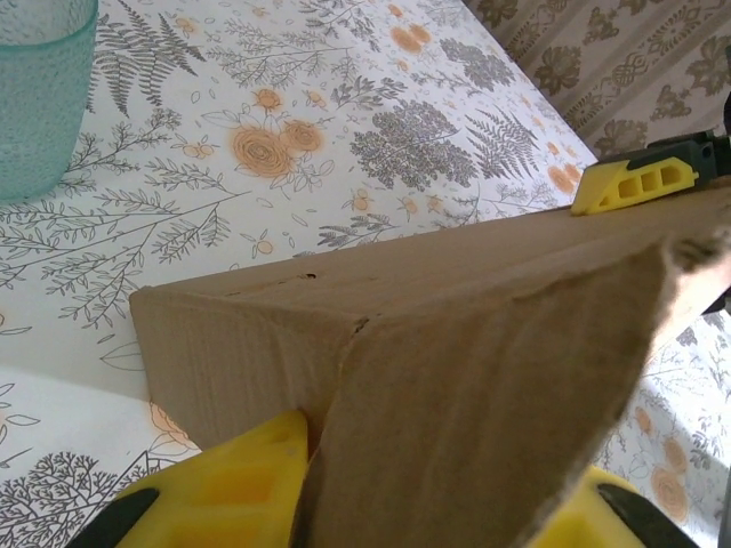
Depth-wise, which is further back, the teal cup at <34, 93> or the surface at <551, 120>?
It's the surface at <551, 120>.
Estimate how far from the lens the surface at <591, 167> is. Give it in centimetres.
27.4 cm, roughly.
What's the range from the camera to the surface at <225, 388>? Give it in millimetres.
Looks like 139 mm.
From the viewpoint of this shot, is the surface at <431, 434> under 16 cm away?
yes
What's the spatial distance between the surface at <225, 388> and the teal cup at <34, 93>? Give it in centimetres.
Looks like 12.7 cm.
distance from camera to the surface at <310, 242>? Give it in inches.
The surface at <310, 242> sits about 11.3 in away.
